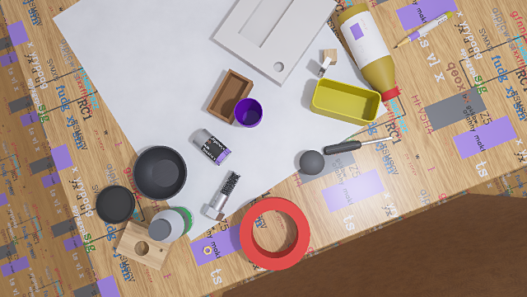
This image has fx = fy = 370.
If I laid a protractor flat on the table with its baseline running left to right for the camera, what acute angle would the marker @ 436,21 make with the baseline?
Approx. 32 degrees.
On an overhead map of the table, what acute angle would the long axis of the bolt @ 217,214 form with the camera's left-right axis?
Approx. 60 degrees.
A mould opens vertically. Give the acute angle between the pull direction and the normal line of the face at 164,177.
Approx. 0 degrees.
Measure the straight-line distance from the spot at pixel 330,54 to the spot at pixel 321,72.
Approx. 4.2 cm.
